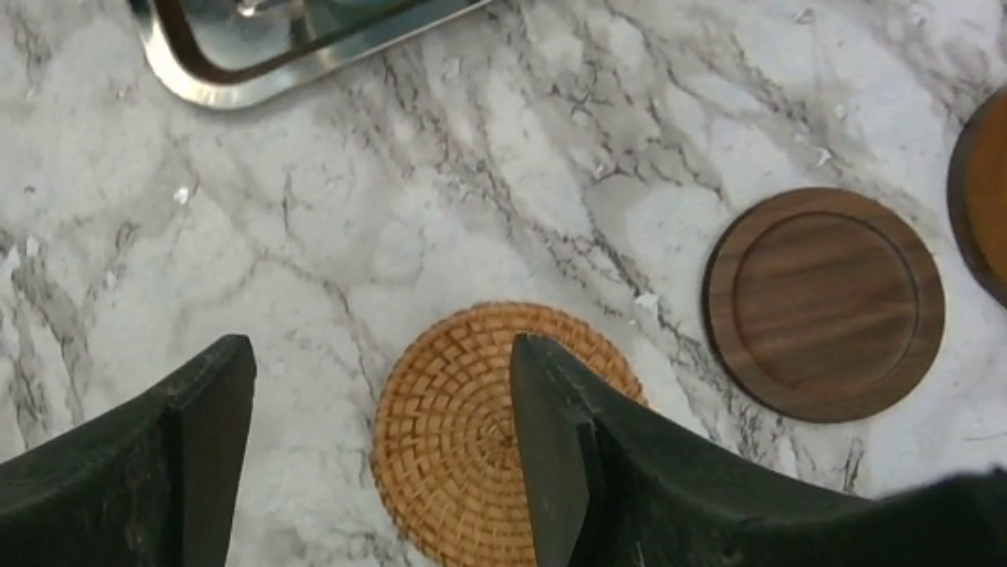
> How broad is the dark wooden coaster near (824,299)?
9.0 centimetres.
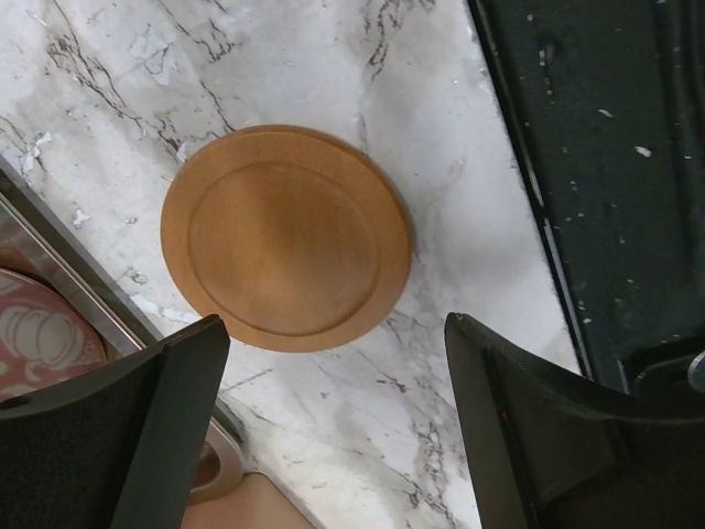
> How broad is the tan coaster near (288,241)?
8.9 centimetres.
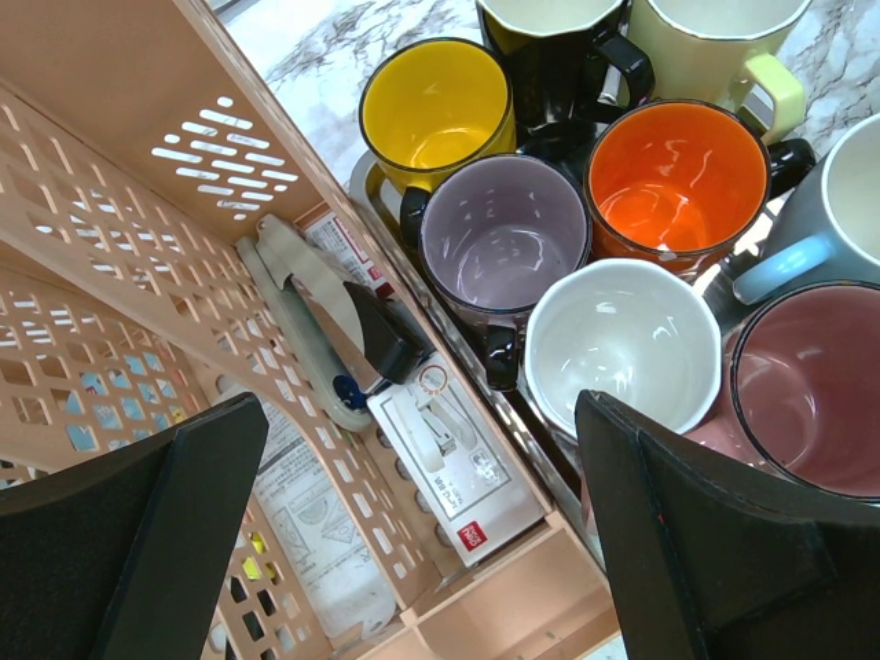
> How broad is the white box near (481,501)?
5.1 centimetres.
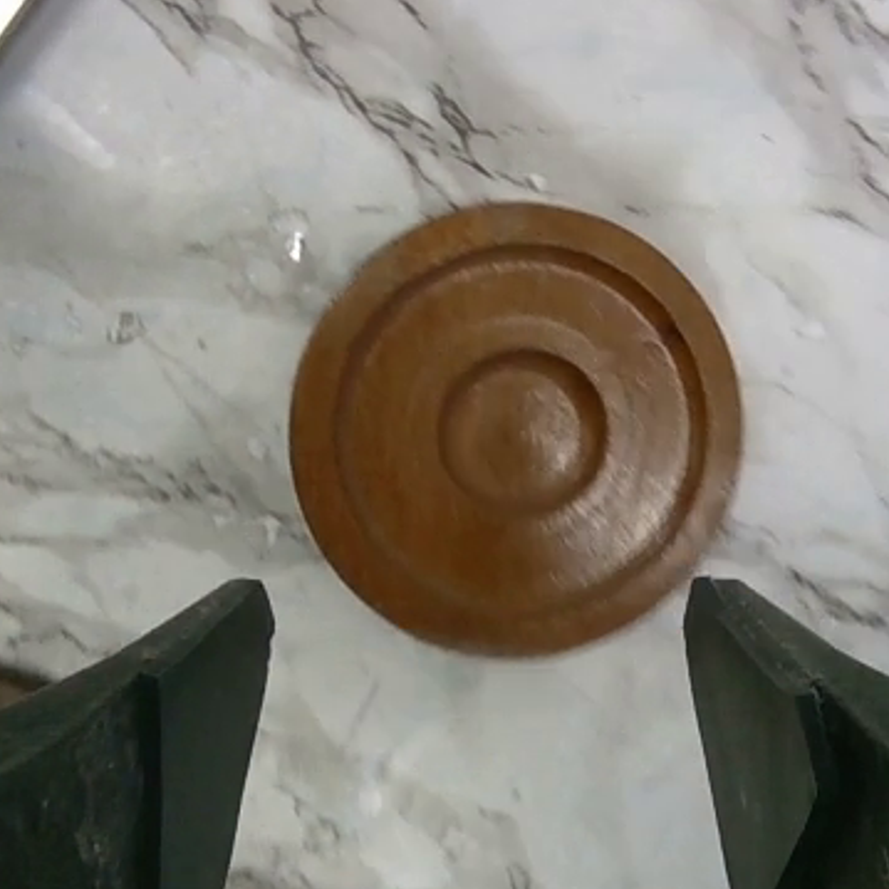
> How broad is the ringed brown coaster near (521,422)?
10.8 centimetres.
